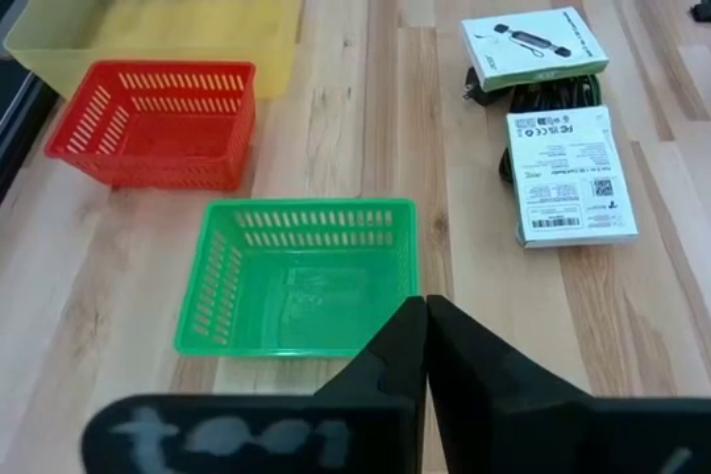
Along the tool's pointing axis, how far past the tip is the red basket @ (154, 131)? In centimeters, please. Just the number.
32.8
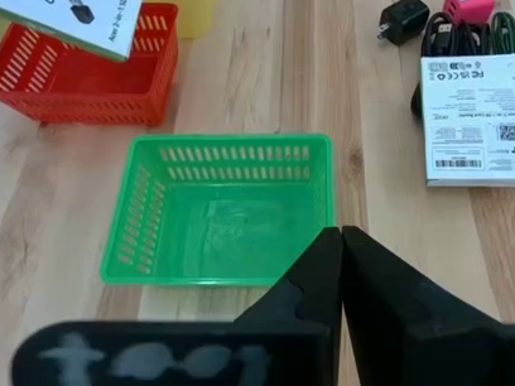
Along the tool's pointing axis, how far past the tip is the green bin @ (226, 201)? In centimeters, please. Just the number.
21.9
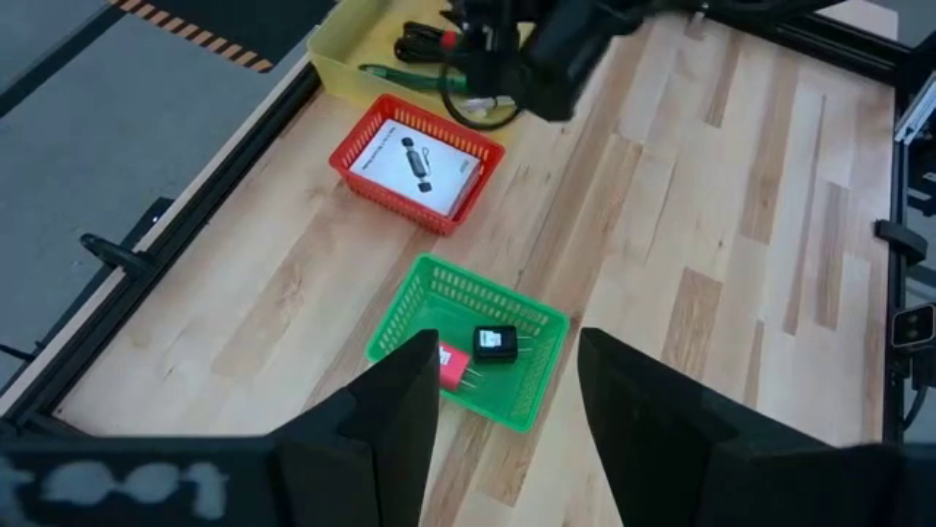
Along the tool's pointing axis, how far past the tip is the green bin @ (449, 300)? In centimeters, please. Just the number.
34.6
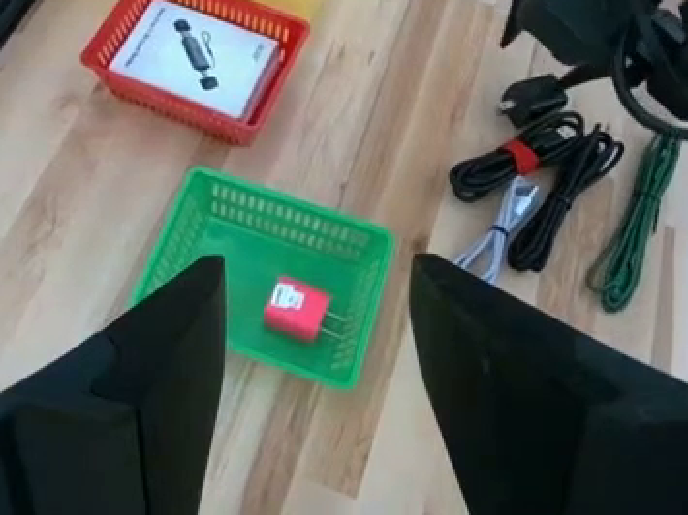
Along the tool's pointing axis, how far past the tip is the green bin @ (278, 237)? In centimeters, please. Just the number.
33.9
